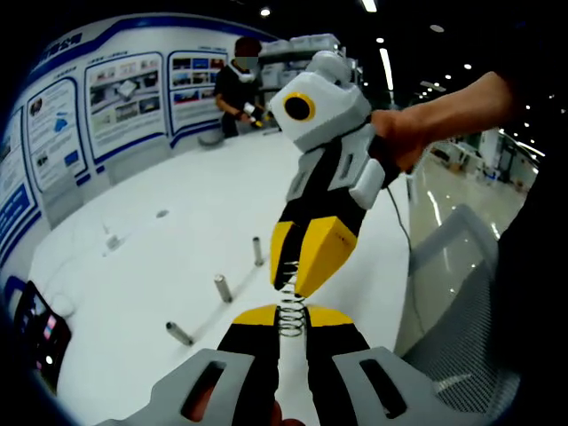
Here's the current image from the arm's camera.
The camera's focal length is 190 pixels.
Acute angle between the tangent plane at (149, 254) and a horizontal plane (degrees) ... 0
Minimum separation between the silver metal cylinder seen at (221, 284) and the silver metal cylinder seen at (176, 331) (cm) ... 7.7
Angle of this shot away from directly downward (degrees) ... 56
